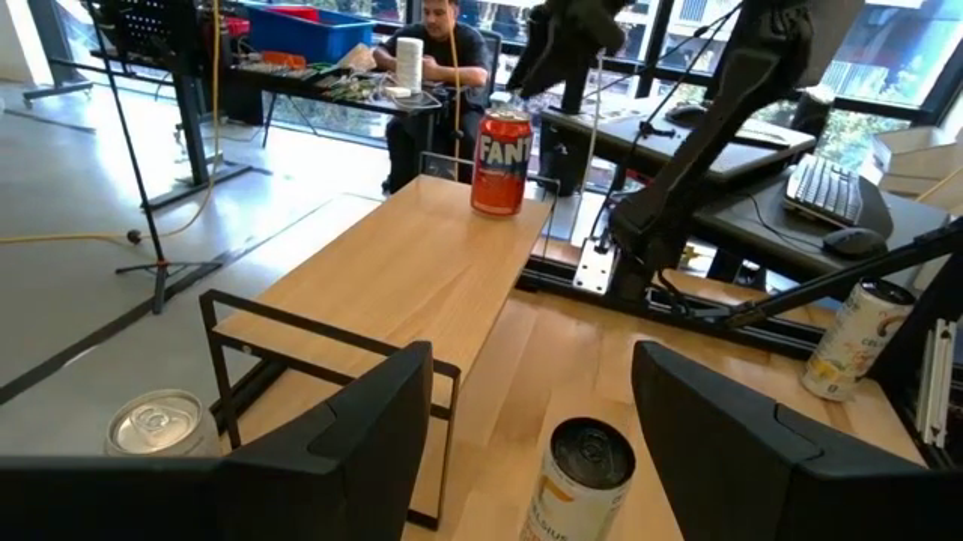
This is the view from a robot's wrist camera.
Still short of the tall white can at 590,457 after the jaws advance 100 millimeters straight ahead? Answer yes or no.
Yes.
how far left or right do the fingers have to go to be in line with the tall white can at 590,457
In mm, please. Answer in a sentence.
Laterally, the tall white can at 590,457 lies away from the gripper tips by 55 millimeters right.
Which vertical way does the arm shift, in its camera's picture, to aim straight at the tall white can at 590,457? Answer in a sentence.
Judging by the wrist camera, the tool tip reaches alignment with the tall white can at 590,457 by moving down.
